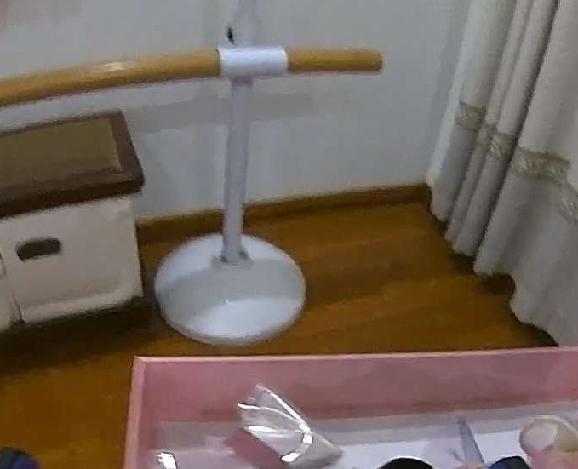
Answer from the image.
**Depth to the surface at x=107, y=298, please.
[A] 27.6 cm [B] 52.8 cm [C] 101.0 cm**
[C]

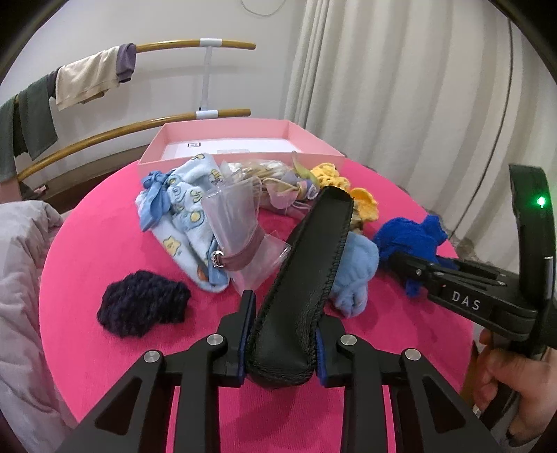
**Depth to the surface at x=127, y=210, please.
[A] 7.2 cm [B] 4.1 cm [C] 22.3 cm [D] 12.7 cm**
[C]

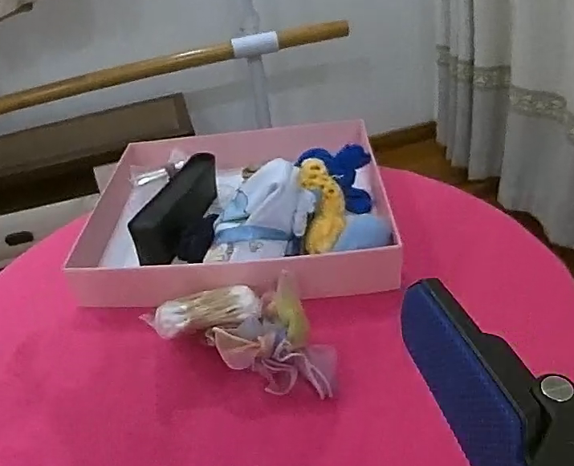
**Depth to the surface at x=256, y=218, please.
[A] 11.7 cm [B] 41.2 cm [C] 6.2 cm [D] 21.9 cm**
[B]

